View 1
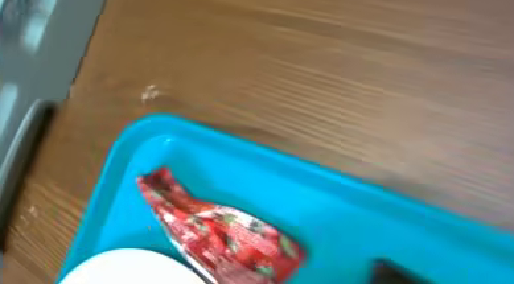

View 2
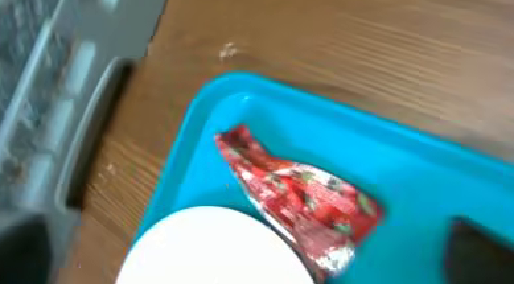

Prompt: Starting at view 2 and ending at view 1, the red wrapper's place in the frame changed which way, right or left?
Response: left

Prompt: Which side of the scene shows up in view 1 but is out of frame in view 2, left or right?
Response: right

